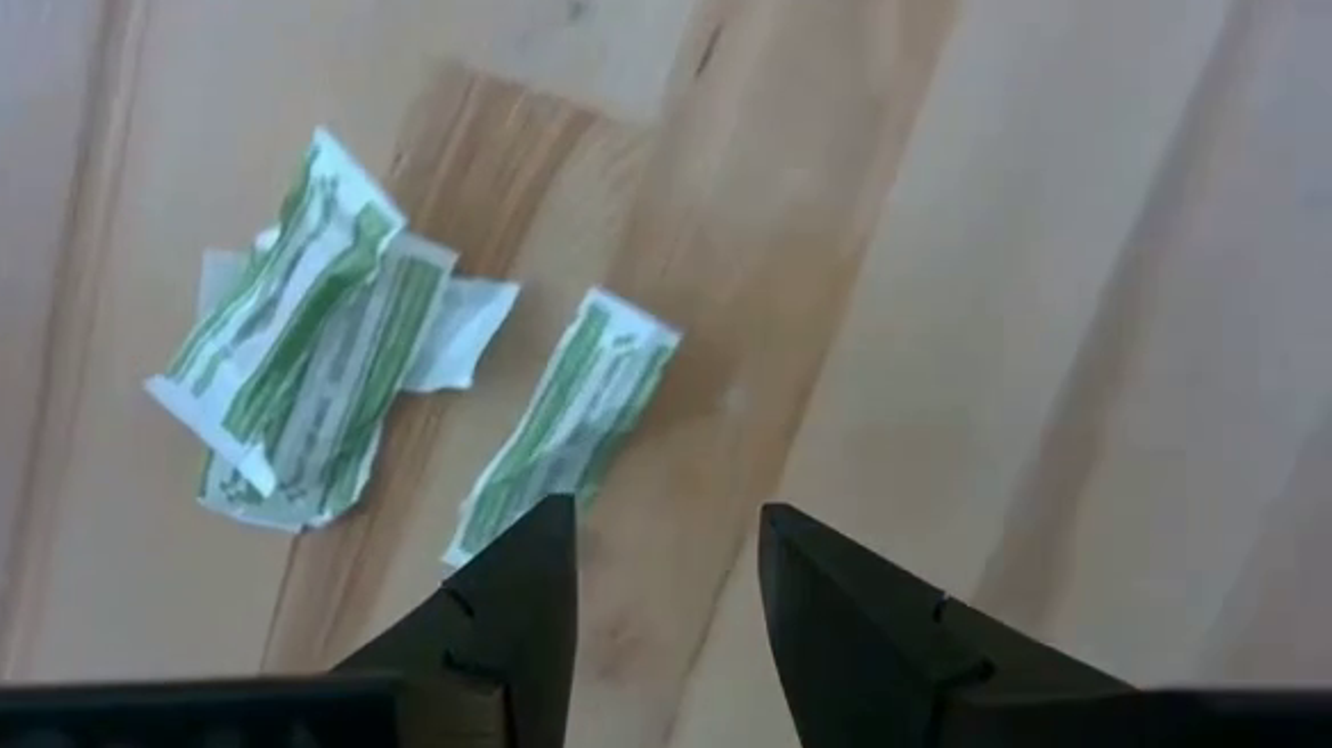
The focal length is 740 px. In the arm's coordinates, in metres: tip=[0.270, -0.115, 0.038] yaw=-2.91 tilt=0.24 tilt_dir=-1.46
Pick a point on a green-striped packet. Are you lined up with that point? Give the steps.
Green-striped packet: pixel (619, 343)
Spot straight below the gripper: (657, 485)
Gap right in the image ≈ -0.008 m
Gap up in the image ≈ 0.028 m
Image right, in the arm's axes = (cos(yaw), sin(yaw)) = (cos(-2.91), sin(-2.91)) = (-0.973, -0.230)
Image up, in the arm's axes = (-sin(yaw), cos(yaw)) = (0.230, -0.973)
Move = gap right · image right + gap up · image up = -0.008 · (-0.973, -0.230) + 0.028 · (0.230, -0.973) = (0.014, -0.025) m
New position = tip + move = (0.270, -0.115) + (0.014, -0.025) = (0.284, -0.140) m
Length of the move = √(0.014² + (-0.025)²) = 0.029 m
Lined up (within 0.02 m)? 0.029 ≥ 0.02, so no
